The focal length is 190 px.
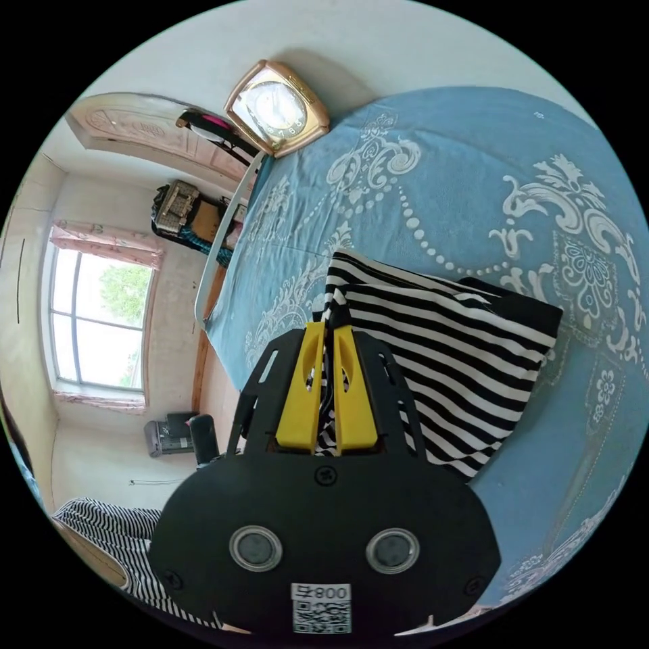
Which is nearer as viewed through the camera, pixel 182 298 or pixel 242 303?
pixel 242 303

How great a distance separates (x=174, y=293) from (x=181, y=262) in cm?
48.7

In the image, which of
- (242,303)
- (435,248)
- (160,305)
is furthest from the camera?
(160,305)

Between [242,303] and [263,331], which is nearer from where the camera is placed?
[263,331]

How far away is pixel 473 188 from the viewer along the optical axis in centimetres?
17.9

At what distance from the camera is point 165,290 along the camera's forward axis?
7.384ft

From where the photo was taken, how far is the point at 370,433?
2.44 inches

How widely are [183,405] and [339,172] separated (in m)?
4.416

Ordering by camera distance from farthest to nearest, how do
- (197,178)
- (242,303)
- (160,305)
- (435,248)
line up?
1. (160,305)
2. (197,178)
3. (242,303)
4. (435,248)

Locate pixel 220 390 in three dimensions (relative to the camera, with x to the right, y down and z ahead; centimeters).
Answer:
(-165.0, 94.9, 256.7)

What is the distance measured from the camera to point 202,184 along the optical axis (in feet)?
4.395

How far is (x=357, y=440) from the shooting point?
0.060m

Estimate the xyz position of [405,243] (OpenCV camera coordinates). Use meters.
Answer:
(0.118, -0.128, 0.254)

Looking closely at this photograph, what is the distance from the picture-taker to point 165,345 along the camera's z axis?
99.38 inches

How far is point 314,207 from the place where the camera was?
0.423m

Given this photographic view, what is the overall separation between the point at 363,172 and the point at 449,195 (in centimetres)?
21.2

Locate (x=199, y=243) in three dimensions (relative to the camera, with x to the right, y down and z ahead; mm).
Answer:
(-1510, -1009, 1807)

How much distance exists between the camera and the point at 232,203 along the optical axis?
0.684 meters

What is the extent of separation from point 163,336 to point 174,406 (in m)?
1.520

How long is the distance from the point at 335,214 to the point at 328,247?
0.270 feet

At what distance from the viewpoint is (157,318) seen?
229.7 centimetres

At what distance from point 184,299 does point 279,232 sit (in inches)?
115.84

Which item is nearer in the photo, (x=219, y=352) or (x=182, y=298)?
(x=219, y=352)
